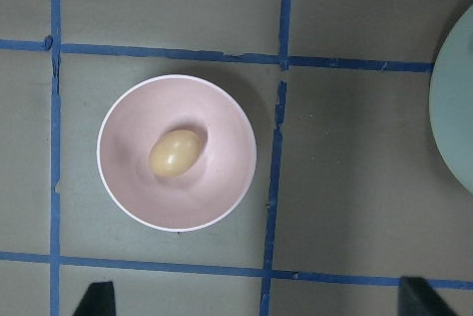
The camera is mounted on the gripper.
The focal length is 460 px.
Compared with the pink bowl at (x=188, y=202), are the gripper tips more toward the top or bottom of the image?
bottom
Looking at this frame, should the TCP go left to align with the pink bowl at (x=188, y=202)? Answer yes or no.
yes
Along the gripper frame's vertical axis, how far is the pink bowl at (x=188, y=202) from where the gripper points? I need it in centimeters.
down: 6 centimetres
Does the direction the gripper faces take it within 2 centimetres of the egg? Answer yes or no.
no
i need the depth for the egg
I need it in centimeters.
47 centimetres
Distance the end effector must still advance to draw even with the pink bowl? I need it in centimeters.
32 centimetres
